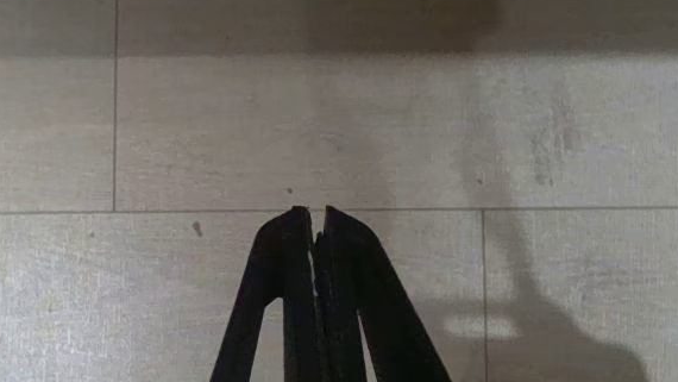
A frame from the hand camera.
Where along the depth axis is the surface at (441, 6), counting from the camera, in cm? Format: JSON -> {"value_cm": 64.4}
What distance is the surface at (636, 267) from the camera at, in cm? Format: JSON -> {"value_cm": 62.2}
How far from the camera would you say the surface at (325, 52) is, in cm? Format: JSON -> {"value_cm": 62.9}
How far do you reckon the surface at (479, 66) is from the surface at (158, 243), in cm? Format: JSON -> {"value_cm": 28.8}
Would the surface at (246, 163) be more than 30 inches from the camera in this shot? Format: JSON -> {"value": false}
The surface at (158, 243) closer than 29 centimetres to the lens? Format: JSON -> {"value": false}
